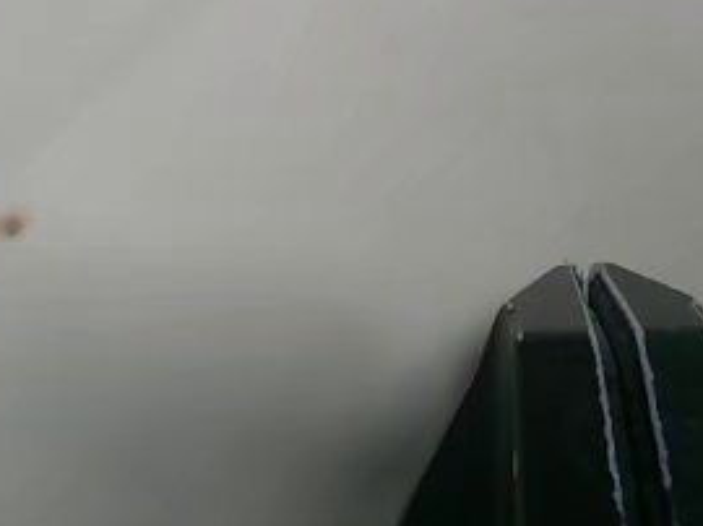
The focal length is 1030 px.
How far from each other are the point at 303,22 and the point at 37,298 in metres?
0.045

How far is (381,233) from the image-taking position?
0.106m

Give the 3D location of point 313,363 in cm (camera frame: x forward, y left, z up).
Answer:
(9.7, 0.3, -0.9)

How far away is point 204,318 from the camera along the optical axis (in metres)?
0.101

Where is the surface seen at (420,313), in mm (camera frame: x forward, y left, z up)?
(100, -7, -5)

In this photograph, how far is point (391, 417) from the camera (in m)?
0.092

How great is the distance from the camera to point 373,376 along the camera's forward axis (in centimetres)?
9.5

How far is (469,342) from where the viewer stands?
0.097 metres

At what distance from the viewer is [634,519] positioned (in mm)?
60

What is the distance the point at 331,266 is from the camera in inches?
4.09

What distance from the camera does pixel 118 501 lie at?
3.68 inches

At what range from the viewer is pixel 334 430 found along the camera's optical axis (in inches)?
3.62

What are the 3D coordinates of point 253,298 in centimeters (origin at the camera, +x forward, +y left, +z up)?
(10.2, 0.9, -0.3)

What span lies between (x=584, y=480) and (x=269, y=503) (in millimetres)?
34
